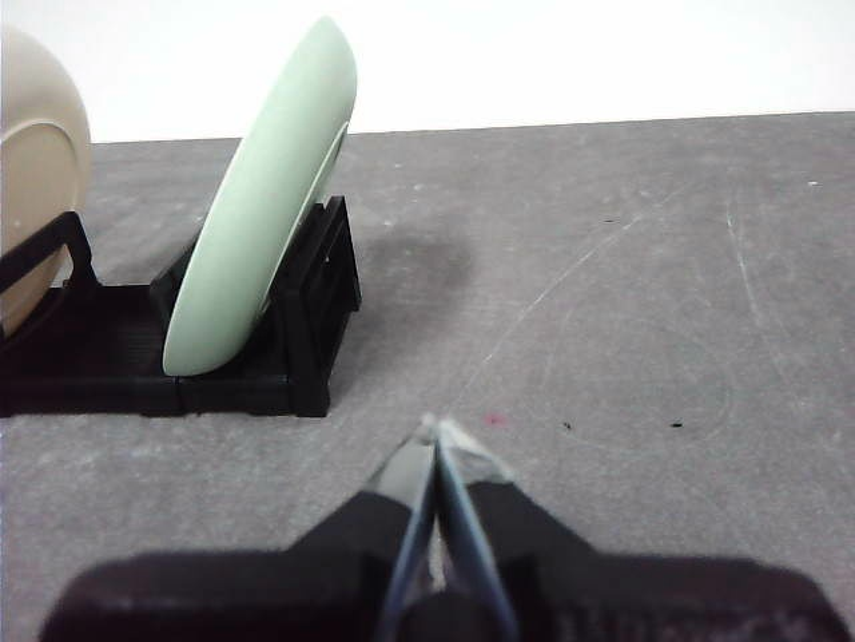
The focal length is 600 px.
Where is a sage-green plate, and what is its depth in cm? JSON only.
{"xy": [283, 161], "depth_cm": 23.8}
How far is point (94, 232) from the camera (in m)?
0.55
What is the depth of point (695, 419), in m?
0.30
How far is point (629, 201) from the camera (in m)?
0.52
